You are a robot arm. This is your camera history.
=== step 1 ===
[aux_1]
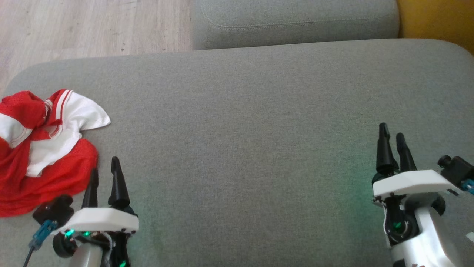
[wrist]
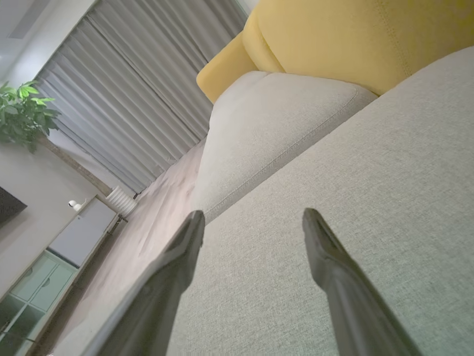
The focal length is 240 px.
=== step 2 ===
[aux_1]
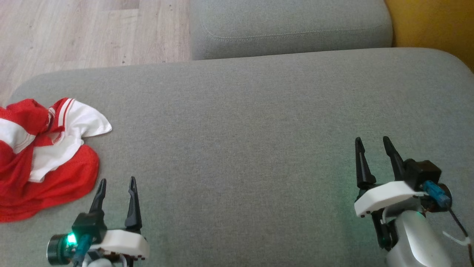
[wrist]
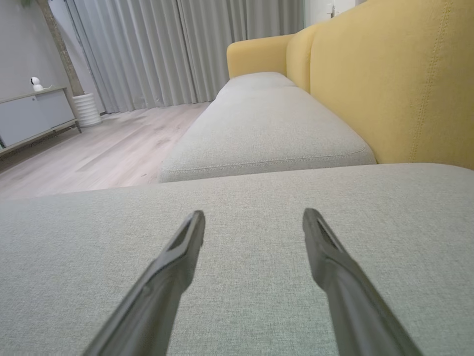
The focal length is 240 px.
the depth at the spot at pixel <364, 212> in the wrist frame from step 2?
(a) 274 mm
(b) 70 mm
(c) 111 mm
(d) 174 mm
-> a
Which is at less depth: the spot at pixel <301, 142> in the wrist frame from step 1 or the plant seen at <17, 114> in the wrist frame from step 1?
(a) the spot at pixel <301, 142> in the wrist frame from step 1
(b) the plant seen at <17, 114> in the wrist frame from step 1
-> a
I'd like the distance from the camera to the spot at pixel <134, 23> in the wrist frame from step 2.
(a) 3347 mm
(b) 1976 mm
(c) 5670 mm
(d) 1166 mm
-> a
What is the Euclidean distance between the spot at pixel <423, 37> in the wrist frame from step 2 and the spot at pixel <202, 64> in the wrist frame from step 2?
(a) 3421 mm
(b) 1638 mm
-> a
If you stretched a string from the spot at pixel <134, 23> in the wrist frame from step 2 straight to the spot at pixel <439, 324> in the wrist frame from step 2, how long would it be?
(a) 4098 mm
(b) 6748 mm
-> a
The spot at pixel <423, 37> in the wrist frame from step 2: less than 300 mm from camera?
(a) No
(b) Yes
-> a
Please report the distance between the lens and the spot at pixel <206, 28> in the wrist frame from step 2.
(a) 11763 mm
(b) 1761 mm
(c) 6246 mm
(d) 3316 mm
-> d
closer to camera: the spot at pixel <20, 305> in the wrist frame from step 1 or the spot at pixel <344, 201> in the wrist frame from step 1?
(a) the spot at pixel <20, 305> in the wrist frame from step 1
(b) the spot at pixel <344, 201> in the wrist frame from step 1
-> b
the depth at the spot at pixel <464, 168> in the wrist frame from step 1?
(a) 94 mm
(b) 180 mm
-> b
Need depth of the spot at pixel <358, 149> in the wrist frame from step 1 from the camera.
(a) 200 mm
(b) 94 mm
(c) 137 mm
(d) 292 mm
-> d
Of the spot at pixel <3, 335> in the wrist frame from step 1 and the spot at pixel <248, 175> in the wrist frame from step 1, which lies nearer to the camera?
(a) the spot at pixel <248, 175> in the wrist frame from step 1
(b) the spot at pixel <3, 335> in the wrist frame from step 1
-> a
